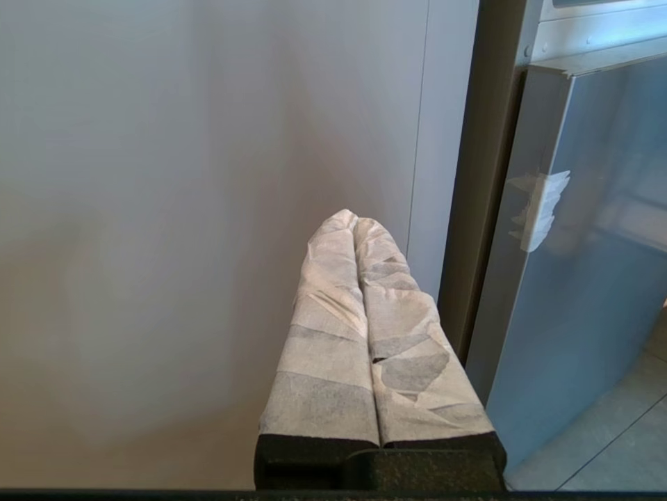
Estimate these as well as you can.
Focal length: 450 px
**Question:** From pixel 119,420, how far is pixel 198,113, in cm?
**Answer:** around 29.2 centimeters

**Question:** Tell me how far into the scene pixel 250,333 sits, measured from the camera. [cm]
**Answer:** around 45.7 centimeters

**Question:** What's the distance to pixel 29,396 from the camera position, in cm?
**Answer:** around 34.7 centimeters

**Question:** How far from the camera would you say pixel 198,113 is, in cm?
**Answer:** around 32.6 centimeters

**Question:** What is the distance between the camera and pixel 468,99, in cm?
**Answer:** around 52.0 centimeters

